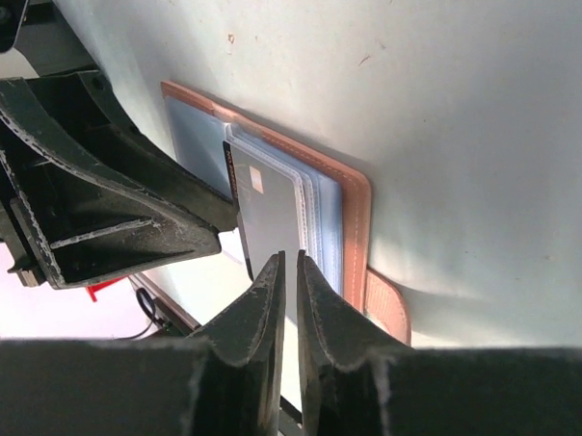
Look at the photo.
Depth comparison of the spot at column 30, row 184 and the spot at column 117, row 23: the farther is the spot at column 117, row 23.
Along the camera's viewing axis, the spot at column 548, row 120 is 3.4 inches out.
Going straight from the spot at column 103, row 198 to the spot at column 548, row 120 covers 7.2 inches.
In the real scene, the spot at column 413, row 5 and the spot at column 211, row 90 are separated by 4.9 inches, point to point.
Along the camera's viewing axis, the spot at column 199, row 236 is 7.7 inches out.
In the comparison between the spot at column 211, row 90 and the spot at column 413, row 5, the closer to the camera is the spot at column 413, row 5.
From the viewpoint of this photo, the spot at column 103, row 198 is 7.8 inches away.
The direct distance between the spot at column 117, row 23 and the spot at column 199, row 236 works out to 6.7 inches.
